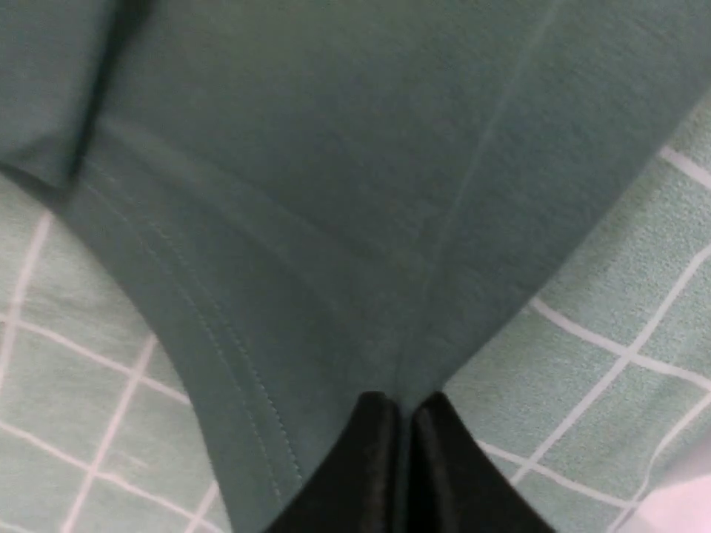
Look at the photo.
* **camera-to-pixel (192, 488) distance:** 0.23 m
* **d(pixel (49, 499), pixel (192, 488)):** 0.05 m
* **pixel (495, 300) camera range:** 0.18 m
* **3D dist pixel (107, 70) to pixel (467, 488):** 0.14 m
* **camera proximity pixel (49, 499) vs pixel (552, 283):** pixel (552, 283)
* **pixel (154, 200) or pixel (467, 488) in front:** pixel (467, 488)
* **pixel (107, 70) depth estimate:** 0.17 m
